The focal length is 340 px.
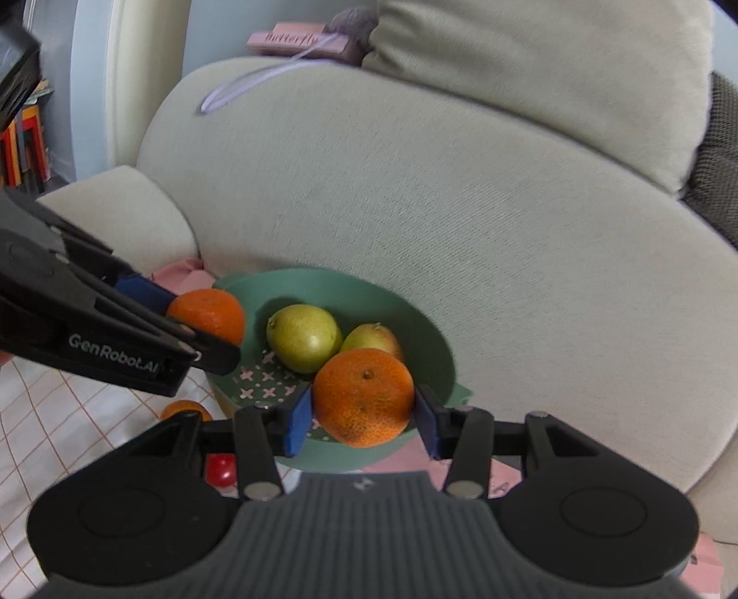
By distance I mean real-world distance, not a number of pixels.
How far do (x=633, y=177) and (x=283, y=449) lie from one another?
1.216 feet

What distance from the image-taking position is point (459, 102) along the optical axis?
30.0 centimetres

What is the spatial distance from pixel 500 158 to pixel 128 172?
54.1 centimetres

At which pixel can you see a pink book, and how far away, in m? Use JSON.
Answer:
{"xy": [300, 44], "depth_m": 0.378}

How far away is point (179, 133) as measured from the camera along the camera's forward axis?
407mm

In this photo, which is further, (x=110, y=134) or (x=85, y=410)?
(x=110, y=134)

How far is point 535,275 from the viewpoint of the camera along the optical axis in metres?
0.275

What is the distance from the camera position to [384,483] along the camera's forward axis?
0.183 feet

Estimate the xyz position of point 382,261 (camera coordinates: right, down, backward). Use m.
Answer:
(0.013, -0.044, -0.326)

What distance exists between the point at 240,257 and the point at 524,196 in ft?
1.049

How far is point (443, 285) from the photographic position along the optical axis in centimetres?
30.8

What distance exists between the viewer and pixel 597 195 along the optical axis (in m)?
0.251

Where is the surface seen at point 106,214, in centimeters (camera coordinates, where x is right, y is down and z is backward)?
(-35.7, -12.7, -36.1)

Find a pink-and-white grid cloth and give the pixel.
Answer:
(60,414)

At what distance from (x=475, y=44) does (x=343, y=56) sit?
0.188m

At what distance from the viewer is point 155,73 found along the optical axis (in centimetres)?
114.1

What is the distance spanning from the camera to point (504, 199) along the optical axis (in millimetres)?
277

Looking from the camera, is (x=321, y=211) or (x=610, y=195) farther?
(x=321, y=211)

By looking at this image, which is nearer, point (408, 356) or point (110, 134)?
point (408, 356)
